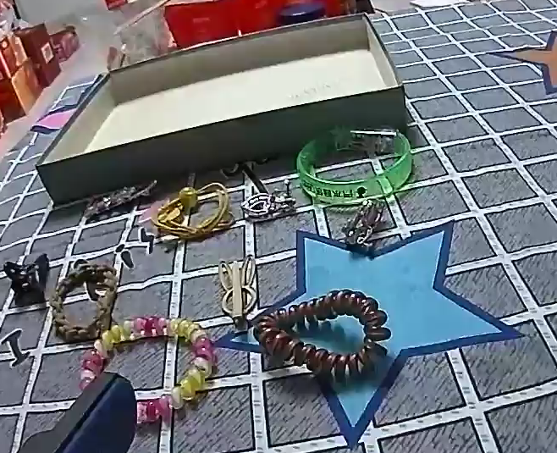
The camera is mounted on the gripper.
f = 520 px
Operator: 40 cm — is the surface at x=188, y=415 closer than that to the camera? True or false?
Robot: true
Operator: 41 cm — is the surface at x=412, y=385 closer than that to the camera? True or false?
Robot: true
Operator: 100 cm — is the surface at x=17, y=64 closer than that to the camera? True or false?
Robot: false
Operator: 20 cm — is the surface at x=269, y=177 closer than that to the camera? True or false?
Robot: false
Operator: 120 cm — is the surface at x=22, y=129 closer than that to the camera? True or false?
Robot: false
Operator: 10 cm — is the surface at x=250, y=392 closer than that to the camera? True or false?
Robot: false
